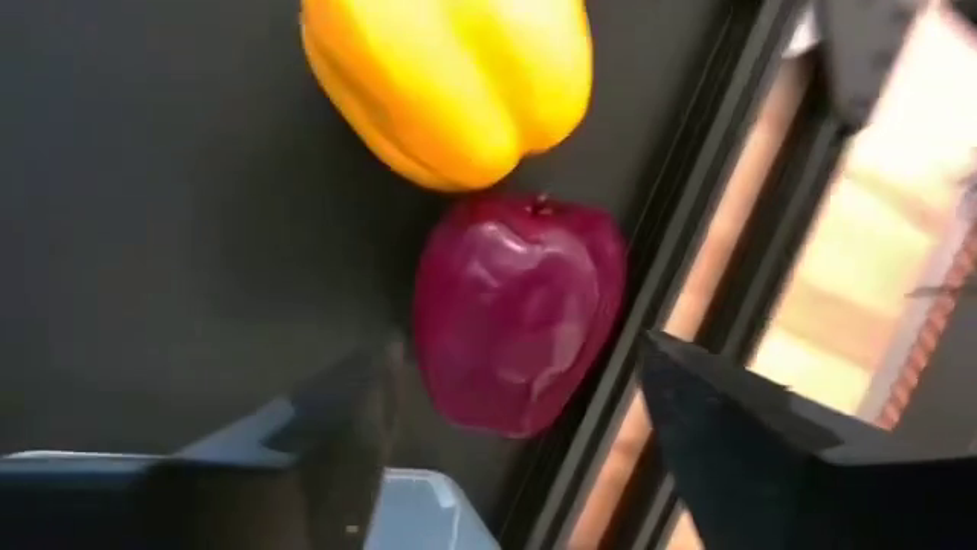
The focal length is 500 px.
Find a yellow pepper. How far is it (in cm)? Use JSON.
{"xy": [451, 77], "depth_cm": 12.7}
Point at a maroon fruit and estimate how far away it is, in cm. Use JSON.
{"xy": [519, 313], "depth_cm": 14.7}
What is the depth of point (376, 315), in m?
0.200
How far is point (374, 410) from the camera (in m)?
0.086
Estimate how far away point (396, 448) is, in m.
0.210
